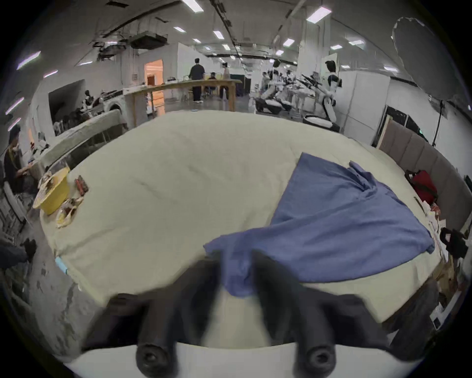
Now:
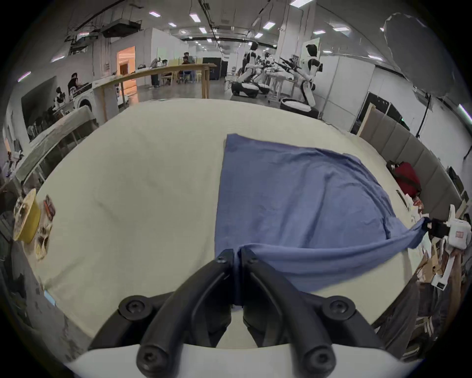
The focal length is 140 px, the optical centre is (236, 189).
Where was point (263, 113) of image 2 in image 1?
[290, 125]
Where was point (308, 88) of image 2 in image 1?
[329, 104]
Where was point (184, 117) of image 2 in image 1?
[220, 124]
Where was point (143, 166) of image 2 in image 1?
[189, 158]
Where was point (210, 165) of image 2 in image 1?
[251, 161]
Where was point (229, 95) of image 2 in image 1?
[253, 111]
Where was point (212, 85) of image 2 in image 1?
[237, 101]
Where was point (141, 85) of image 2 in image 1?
[168, 97]
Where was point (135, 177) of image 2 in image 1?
[181, 165]
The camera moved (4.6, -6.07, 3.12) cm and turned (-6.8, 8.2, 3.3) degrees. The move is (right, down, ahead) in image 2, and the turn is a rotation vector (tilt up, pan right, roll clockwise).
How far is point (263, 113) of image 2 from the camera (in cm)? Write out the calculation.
Same point in image 1: (290, 125)
Lens distortion: too large to triangulate
Depth by eye ≈ 70.9 cm
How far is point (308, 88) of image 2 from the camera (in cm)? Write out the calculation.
Same point in image 1: (329, 104)
Lens distortion: too large to triangulate
Depth by eye ≈ 182.0 cm
